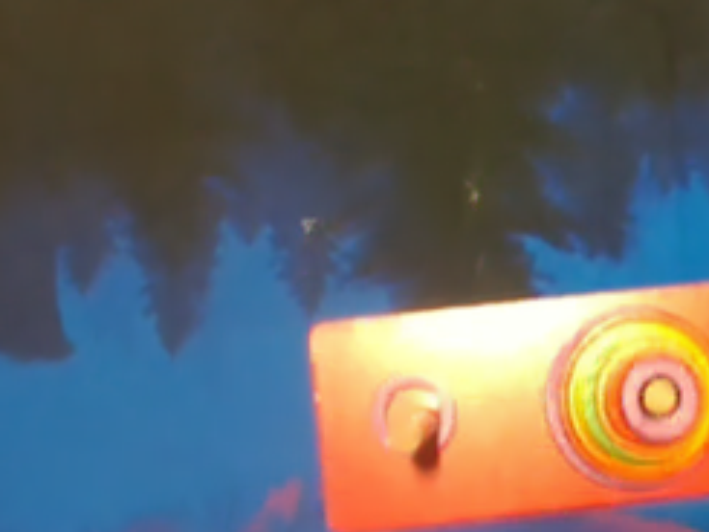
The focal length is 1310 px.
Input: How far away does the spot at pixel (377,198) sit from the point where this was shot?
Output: approx. 15.1 inches
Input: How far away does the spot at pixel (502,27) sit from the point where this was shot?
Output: approx. 15.1 inches
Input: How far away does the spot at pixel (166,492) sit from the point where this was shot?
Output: approx. 15.0 inches
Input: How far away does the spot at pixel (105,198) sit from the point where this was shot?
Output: approx. 15.4 inches
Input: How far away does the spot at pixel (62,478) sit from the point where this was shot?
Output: approx. 15.2 inches
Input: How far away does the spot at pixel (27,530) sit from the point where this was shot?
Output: approx. 15.2 inches
